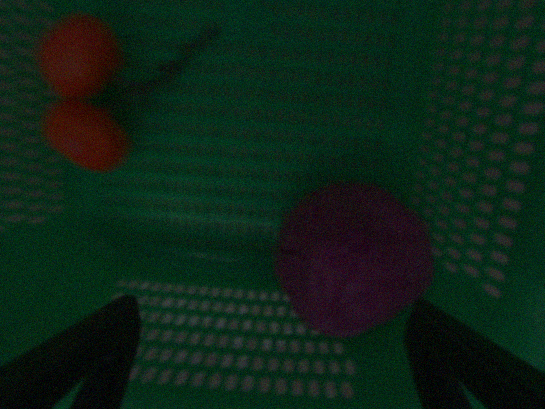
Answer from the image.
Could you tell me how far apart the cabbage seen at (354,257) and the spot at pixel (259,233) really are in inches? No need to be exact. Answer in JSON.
{"result_in": 3}
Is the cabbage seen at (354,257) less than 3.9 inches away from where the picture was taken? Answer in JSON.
{"result": false}
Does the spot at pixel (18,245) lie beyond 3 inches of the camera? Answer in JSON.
{"result": true}
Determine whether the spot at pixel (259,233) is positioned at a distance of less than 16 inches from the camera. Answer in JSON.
{"result": true}
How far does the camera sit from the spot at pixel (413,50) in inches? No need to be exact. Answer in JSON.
{"result_in": 7}
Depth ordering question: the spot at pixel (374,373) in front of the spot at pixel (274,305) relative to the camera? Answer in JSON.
{"result": true}
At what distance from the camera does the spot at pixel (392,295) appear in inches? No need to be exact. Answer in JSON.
{"result_in": 6}
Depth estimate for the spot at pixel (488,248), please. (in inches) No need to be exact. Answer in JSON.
{"result_in": 5}
